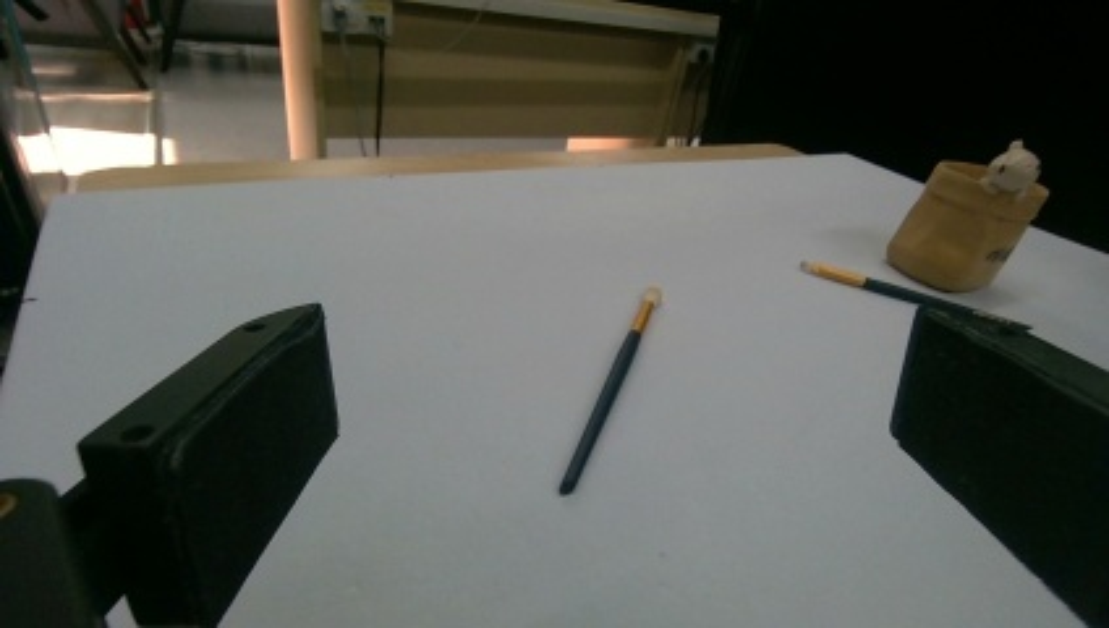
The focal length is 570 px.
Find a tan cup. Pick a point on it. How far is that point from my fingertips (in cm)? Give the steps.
Where the fingertips would meet: at (605, 324), depth: about 11.2 cm
Tan cup: at (963, 226), depth: about 38.8 cm
Forward = object depth - fingertip depth = 38.8 - 11.2 = 27.6 cm
Right of the fingertips: about 27.2 cm
Down from the fingertips: about -6.3 cm
Distance = sqrt(forward^2 + right^2 + down^2) = sqrt(27.6^2 + 27.2^2 + (-6.3)^2) = 39.3 cm
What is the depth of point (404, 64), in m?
1.496
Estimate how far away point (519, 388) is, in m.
0.247
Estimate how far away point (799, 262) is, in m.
0.412
